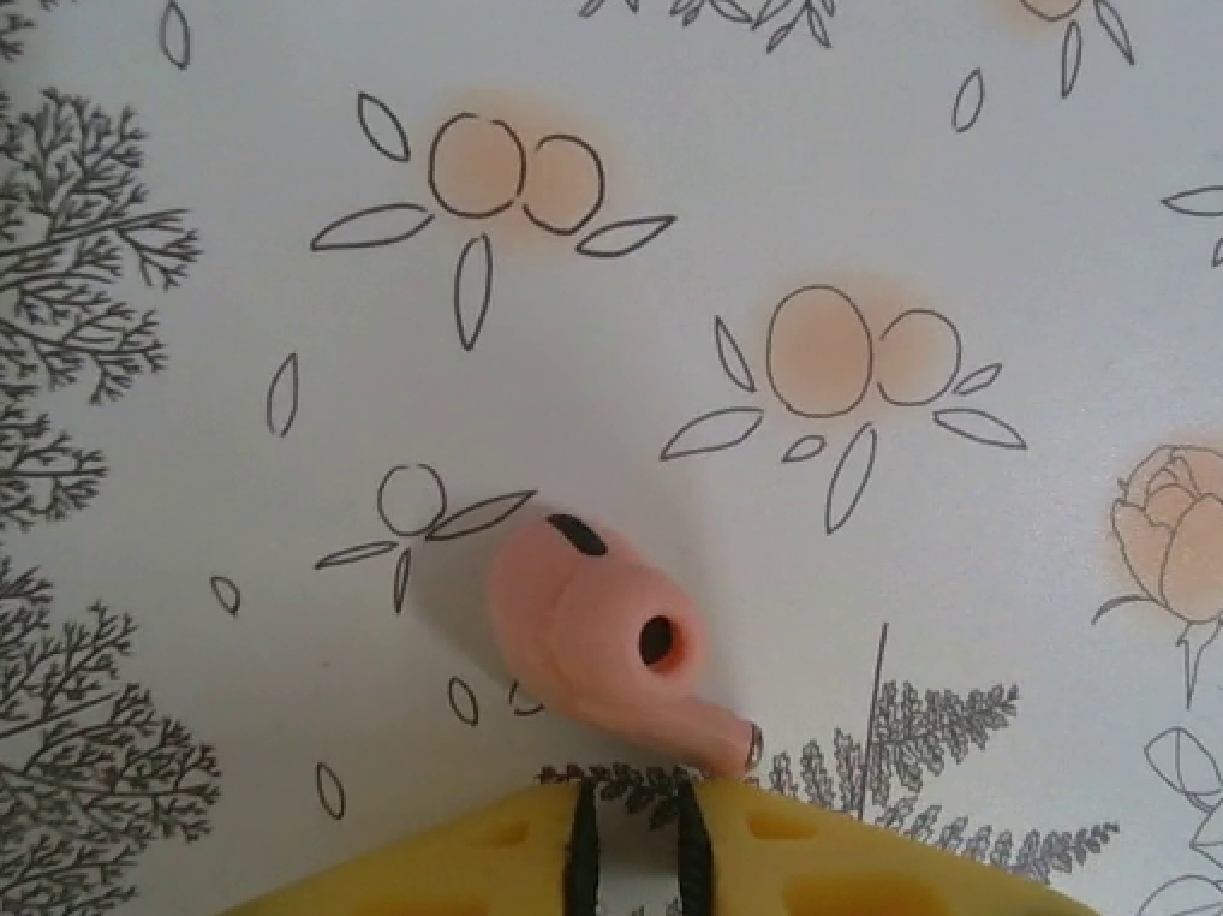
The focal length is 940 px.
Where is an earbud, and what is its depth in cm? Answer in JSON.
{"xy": [601, 638], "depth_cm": 7.9}
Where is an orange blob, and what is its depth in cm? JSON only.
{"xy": [479, 167], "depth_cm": 8.7}
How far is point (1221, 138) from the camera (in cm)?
9.4
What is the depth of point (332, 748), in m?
0.090
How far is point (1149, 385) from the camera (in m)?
0.096
